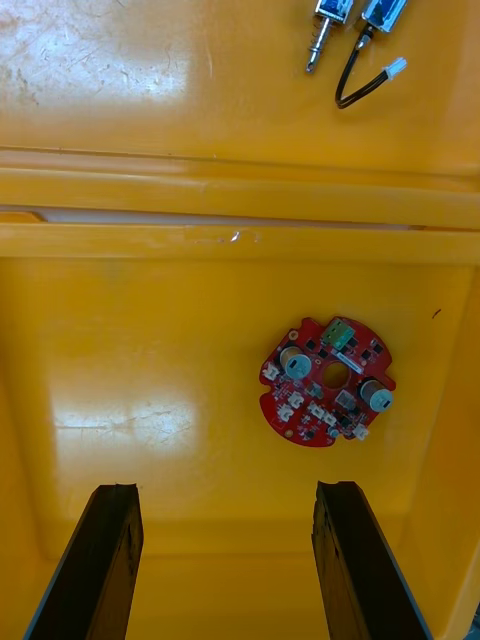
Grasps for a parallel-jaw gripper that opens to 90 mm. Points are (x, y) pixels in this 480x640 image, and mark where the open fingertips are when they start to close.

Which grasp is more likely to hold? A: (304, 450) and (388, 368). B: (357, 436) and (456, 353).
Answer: A

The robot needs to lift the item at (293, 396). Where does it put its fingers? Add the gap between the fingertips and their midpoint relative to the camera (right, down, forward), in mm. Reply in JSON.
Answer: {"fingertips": [[251, 408], [353, 318]], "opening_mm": 90, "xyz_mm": [45, 36, 254]}

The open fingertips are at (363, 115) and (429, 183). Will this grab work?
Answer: No

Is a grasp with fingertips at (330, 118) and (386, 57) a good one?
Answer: Yes

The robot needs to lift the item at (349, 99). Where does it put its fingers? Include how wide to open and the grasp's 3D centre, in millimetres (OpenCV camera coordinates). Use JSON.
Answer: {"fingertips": [[342, 65], [373, 113]], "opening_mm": 27, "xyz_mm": [62, -107, 190]}

